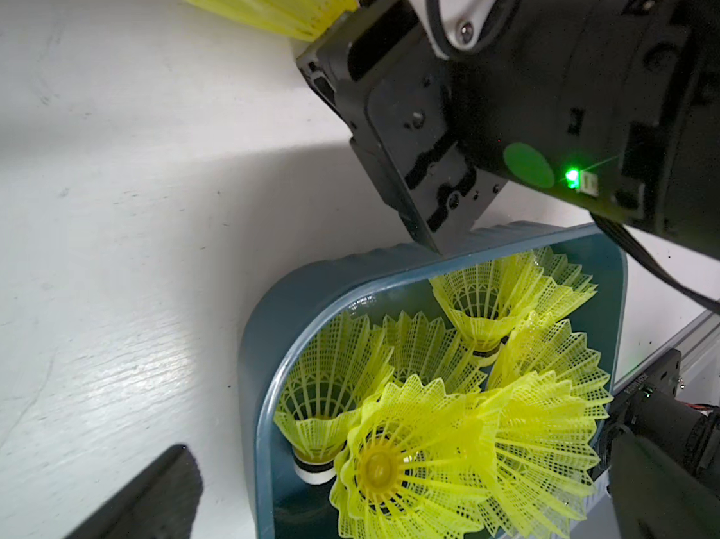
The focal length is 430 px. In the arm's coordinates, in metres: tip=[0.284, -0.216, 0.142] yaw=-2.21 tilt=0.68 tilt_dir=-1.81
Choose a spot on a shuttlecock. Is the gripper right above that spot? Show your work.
Shuttlecock: pixel (339, 374)
Going straight down, the gripper lands at: (298, 344)
Offset right in the picture: about 0.041 m
Offset up in the picture: about -0.052 m
Picture right, in the arm's axes = (cos(yaw), sin(yaw)) = (cos(-2.21), sin(-2.21)) = (-0.597, -0.803)
Picture up, in the arm's axes = (-sin(yaw), cos(yaw)) = (0.803, -0.597)
Move = offset right * picture right + offset up * picture up = 0.041 * (-0.597, -0.803) + (-0.052) * (0.803, -0.597) = (-0.066, -0.002) m
New position = tip + move = (0.284, -0.216) + (-0.066, -0.002) = (0.218, -0.218) m
Distance to move = sqrt((-0.066)^2 + (-0.002)^2) = 0.066 m
Lined up (within 0.02 m)? 0.066 >= 0.02, so no
